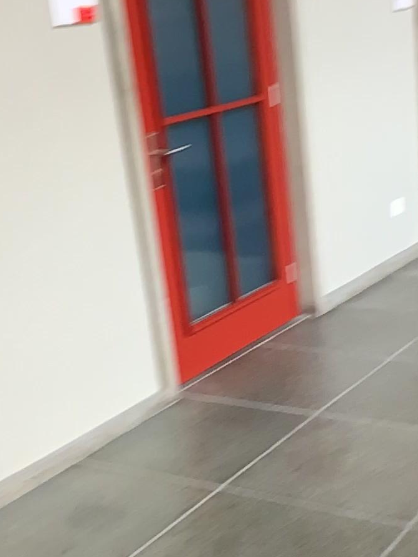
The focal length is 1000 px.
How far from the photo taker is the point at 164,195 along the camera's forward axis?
4208 millimetres

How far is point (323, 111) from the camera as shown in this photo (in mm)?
5049

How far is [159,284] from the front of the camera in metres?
4.12

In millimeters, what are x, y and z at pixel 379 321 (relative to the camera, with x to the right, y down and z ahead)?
(830, 206, 4843)

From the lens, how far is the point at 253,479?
11.1ft

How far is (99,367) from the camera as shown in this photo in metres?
3.86

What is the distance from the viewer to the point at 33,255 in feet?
11.6

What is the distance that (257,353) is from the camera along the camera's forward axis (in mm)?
4566

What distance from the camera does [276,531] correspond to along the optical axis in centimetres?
300

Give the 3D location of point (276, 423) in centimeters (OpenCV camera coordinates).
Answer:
(26, 56, 381)

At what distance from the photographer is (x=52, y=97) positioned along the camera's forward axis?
3.58m
